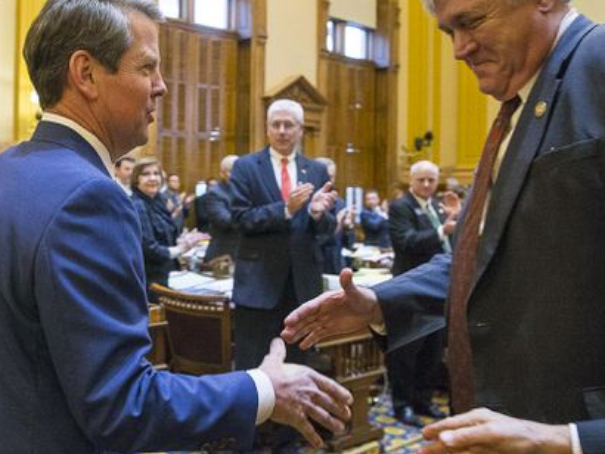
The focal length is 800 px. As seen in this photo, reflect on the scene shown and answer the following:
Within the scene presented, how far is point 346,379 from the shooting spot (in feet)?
15.1

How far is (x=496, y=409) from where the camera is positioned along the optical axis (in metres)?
1.45

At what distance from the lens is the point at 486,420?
104 cm

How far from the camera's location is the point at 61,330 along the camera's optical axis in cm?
130

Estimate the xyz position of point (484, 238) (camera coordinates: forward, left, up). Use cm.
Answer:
(145, -32, -2)

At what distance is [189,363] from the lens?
4309 mm

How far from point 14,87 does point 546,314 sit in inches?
387

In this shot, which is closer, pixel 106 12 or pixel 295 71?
pixel 106 12

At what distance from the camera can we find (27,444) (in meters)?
1.37

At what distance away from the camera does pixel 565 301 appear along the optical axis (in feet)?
4.41

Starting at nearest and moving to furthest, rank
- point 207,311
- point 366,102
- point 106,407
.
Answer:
point 106,407 < point 207,311 < point 366,102

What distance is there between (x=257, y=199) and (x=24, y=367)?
308cm

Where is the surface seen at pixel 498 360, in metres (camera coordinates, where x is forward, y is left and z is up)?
(1.43, -0.34, -0.24)

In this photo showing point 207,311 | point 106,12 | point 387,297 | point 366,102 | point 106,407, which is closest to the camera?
point 106,407

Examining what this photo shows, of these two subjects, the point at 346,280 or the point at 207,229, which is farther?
the point at 207,229

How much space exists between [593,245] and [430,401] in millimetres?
4381

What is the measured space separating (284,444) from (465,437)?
137 inches

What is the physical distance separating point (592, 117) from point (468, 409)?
0.63 m

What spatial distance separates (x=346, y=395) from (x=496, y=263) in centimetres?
38

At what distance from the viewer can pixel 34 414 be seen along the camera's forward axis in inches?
53.9

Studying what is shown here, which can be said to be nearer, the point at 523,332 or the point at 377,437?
the point at 523,332

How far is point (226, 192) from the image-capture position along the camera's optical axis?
494 centimetres

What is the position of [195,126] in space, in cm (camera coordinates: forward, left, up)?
(1255, 167, 158)
